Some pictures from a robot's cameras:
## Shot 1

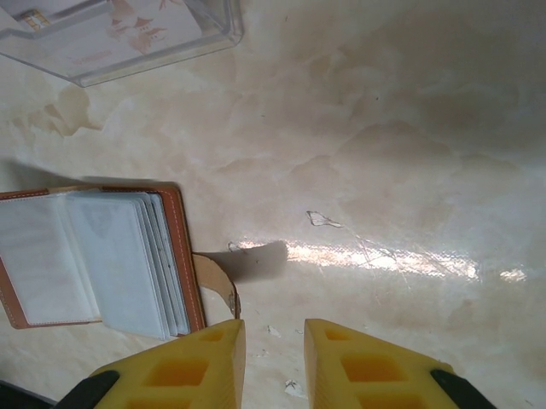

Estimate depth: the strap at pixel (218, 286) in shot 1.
7.6 inches.

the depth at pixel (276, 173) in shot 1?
6.3 inches.

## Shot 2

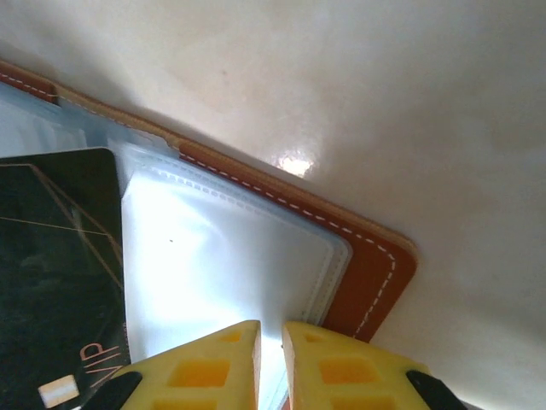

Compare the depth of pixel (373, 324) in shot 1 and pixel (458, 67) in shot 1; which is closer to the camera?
Pixel (458, 67) in shot 1.

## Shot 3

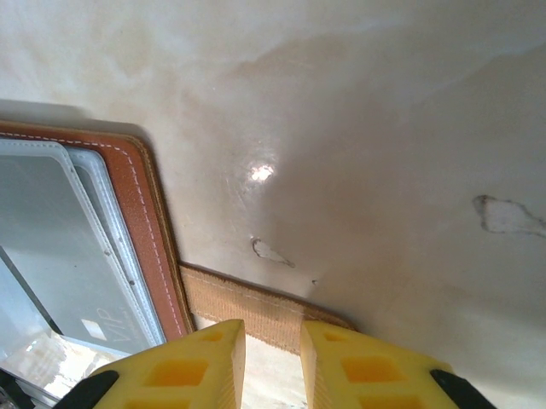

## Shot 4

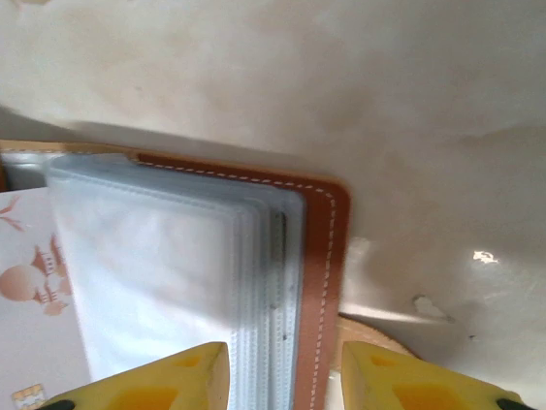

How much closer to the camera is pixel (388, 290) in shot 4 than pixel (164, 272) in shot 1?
4.0 inches.

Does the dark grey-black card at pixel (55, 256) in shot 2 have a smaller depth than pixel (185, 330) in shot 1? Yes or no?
Yes.

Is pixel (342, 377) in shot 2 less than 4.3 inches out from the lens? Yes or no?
Yes.

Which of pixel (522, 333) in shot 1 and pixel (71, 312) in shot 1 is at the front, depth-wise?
Pixel (522, 333) in shot 1.

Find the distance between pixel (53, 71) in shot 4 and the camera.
4.1 inches.

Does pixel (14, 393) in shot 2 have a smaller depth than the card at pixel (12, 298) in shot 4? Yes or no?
Yes.

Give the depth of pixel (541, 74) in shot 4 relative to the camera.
2.8 inches.

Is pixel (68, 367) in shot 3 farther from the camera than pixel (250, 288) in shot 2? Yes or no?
Yes.

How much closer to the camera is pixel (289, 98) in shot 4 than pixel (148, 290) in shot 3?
0.8 inches.

